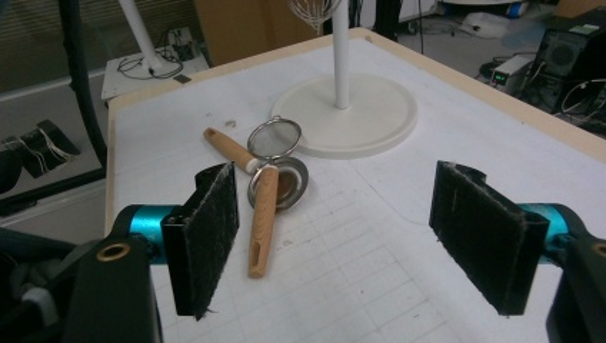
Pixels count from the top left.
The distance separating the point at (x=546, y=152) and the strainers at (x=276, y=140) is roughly 32 centimeters.
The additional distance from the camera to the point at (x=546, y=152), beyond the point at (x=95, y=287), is 30 centimeters.
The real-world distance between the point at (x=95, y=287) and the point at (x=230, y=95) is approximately 52 centimeters.
